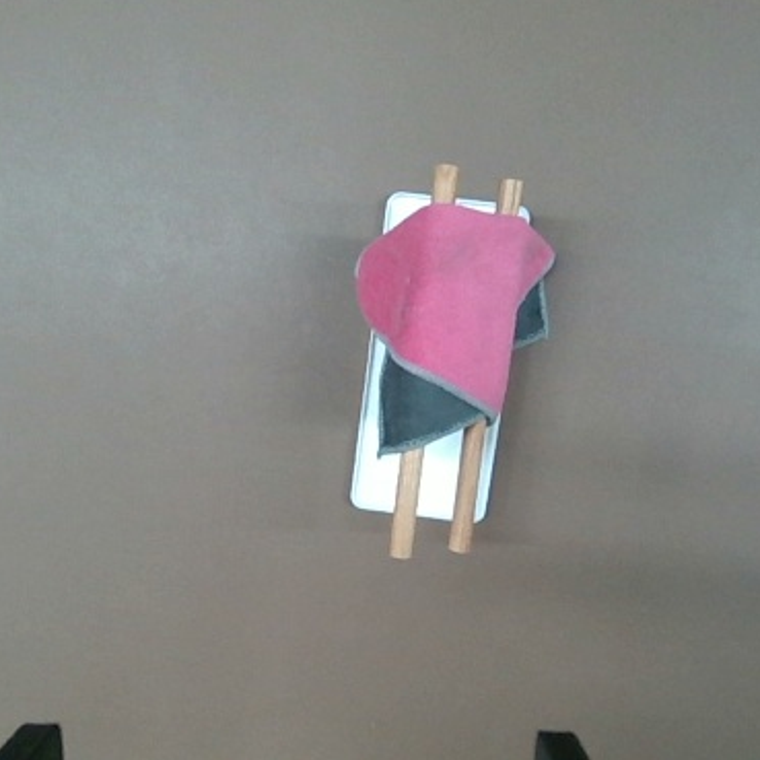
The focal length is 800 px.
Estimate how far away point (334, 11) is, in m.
0.571
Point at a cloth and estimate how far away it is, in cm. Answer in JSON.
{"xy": [452, 291], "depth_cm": 47.6}
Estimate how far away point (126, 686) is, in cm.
67.4
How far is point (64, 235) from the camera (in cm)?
60.9
